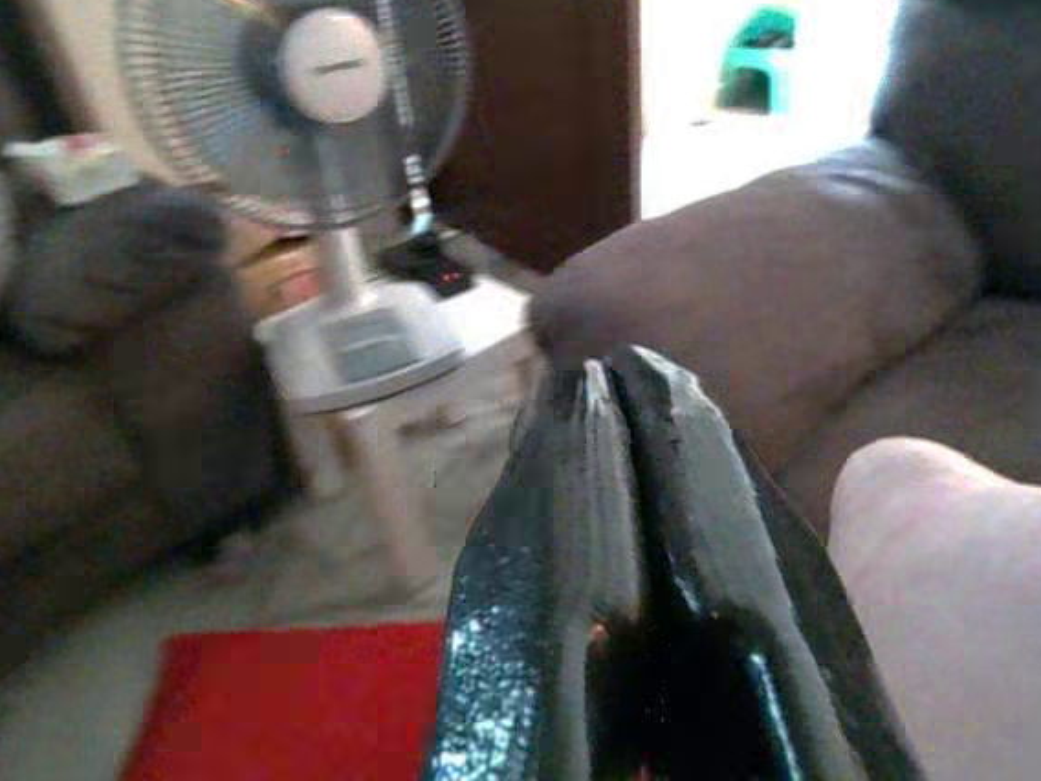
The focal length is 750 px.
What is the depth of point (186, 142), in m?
0.68
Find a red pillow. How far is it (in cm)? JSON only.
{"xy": [306, 703], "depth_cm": 82.3}
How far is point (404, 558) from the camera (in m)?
0.98
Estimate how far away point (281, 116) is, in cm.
71.9
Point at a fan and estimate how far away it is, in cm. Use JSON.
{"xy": [294, 46], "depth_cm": 65.1}
